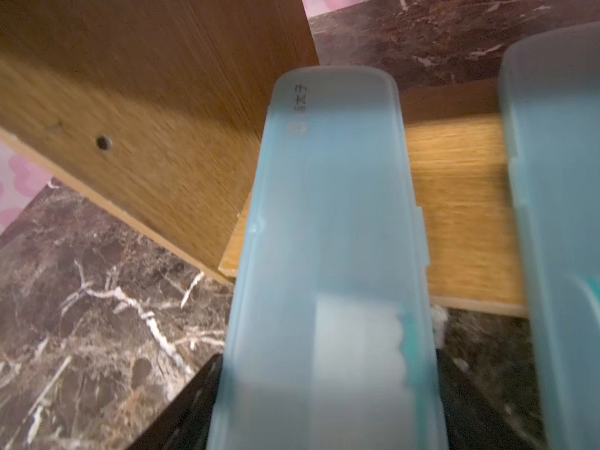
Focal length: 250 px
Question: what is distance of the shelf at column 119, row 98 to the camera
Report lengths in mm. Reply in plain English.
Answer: The depth is 111 millimetres.

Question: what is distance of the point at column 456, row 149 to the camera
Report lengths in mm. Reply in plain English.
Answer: The depth is 145 millimetres.

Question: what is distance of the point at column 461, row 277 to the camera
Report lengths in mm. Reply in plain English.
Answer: The depth is 110 millimetres.

